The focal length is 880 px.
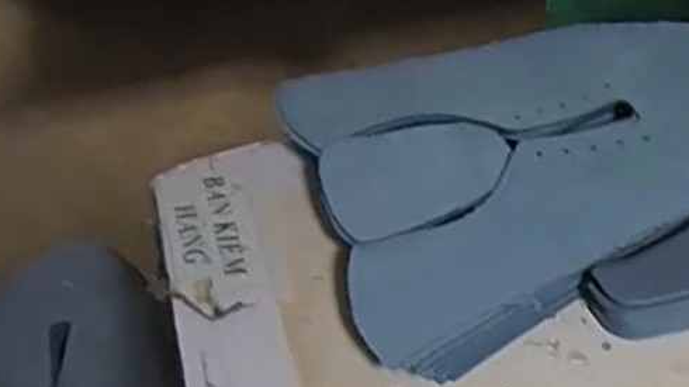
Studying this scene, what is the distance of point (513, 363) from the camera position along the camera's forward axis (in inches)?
17.45

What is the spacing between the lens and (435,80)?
0.524 metres

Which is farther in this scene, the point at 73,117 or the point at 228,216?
the point at 73,117

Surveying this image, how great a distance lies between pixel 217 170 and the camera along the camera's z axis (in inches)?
21.83

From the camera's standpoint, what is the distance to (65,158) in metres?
1.979

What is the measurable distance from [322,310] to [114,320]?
39.4cm

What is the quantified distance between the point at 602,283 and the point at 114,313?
1.693 feet

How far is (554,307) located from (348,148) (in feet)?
0.477

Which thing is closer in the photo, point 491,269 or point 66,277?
point 491,269

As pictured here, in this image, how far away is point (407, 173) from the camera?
0.489 m

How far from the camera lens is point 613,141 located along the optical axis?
49.4 cm

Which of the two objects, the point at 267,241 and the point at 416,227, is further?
the point at 267,241

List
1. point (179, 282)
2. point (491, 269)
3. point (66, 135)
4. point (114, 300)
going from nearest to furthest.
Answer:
point (491, 269) → point (179, 282) → point (114, 300) → point (66, 135)

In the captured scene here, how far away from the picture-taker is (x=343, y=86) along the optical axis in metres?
0.528

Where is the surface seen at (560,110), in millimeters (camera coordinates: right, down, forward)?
(128, -49, 516)

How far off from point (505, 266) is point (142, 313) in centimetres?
45.6

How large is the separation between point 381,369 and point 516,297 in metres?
0.077

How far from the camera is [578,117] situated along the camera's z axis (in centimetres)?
51.1

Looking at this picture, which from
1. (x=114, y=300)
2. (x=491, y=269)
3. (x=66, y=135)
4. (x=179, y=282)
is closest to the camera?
(x=491, y=269)

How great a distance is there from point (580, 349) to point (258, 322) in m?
0.170

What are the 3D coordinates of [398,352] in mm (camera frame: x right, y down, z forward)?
(26, 77, 426)

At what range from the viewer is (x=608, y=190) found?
0.469 meters

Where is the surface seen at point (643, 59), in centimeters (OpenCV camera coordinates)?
(18.5, -8.3, 53.6)
